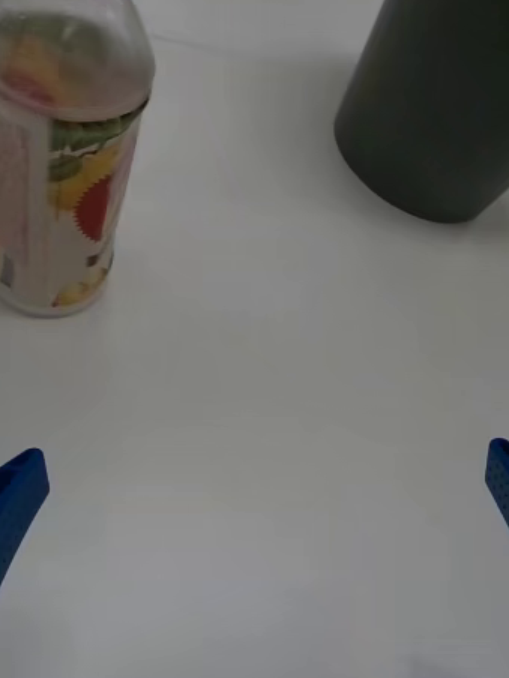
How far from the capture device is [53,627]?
26.4 centimetres

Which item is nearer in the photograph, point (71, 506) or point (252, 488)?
point (71, 506)

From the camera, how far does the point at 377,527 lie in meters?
0.331

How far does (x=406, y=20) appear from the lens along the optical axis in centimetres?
38.0

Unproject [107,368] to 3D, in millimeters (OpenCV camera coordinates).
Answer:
(-80, 16, 328)

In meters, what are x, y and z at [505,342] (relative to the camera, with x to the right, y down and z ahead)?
(0.186, 0.003, 0.433)

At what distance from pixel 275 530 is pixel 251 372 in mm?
90

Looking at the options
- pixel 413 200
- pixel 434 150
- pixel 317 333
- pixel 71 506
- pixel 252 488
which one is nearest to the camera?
pixel 71 506

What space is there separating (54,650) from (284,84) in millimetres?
448

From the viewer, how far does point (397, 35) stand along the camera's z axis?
1.285ft

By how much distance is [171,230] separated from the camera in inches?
15.29

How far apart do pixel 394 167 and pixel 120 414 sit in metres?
0.280

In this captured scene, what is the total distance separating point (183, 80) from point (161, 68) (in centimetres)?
2.0

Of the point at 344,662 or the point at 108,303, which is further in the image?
the point at 108,303

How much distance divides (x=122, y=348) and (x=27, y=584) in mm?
125

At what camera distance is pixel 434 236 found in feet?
1.539

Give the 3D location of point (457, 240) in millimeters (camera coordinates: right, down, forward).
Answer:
(167, -81, 475)

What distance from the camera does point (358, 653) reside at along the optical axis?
29.6cm

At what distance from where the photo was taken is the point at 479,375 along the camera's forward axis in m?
0.409

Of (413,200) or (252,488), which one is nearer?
(252,488)

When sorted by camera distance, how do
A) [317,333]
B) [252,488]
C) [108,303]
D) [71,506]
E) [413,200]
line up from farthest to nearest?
[413,200], [317,333], [108,303], [252,488], [71,506]

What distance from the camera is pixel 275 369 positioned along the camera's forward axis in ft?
1.182
